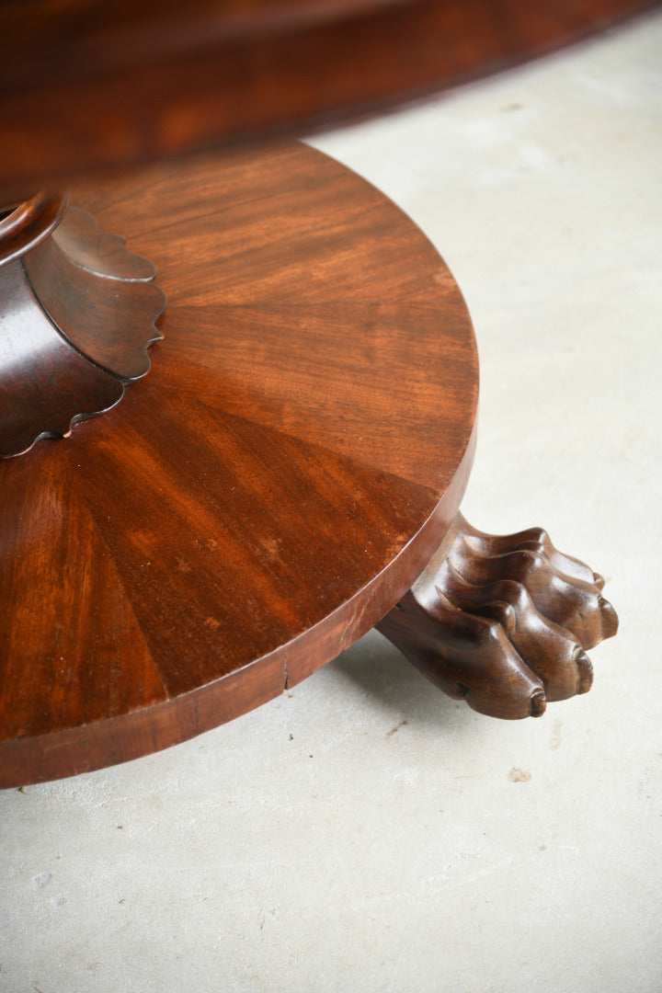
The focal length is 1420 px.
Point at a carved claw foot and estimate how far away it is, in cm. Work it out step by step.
Pixel: (502, 621)
Opposite edges: (395, 607), (611, 634)
Apparent size = sqrt((611 - 395)**2 + (634 - 607)**2) = 218 px
Real size ~ 15.0 cm
Depth = focal length * real size / apparent size = 1420 * 15.0 / 218 = 97.7 cm
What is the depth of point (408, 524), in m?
0.833
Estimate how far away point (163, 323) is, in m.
0.958
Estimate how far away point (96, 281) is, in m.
0.970
